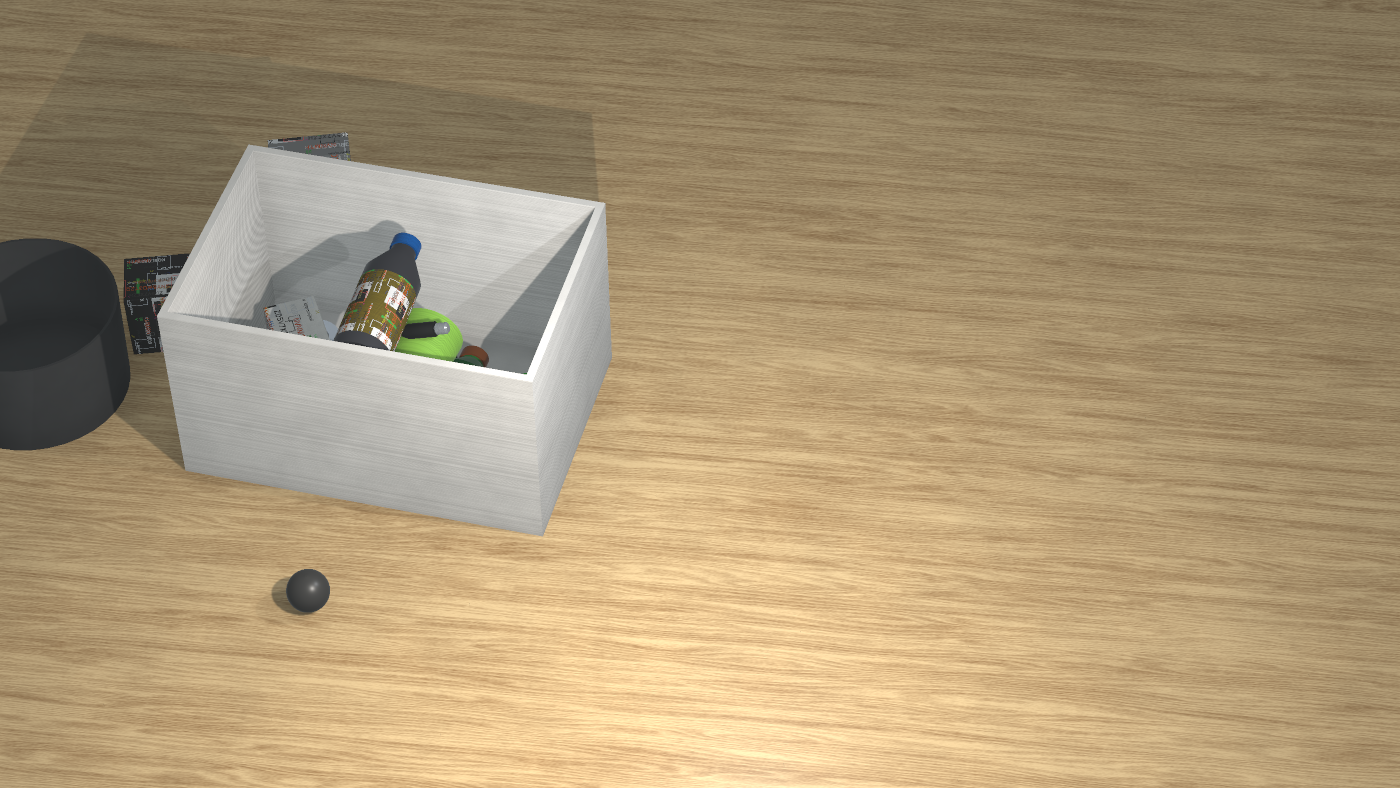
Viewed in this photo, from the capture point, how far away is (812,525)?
3.204 metres

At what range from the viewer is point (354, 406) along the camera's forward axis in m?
3.130

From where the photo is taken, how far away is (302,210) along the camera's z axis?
10.898ft

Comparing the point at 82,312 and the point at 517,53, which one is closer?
the point at 82,312

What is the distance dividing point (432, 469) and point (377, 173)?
12.54 inches

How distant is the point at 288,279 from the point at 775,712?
756 millimetres

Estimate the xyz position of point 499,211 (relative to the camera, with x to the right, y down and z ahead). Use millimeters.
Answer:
(-204, -185, 3251)

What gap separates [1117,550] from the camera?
3.176 metres

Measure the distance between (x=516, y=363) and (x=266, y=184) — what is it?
0.320 m

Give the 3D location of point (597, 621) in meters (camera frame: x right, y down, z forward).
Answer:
(-0.100, 0.222, 3.119)

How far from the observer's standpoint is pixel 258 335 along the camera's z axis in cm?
309.1

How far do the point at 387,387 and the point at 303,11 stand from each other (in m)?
0.836

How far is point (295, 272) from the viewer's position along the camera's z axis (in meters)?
3.391

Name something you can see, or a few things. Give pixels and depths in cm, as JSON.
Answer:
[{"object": "bottle", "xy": [383, 297], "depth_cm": 315.8}]

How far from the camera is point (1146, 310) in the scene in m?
3.414

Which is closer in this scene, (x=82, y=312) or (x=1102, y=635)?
(x=1102, y=635)

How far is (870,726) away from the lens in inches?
119.05

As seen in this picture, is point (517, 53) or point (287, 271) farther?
point (517, 53)
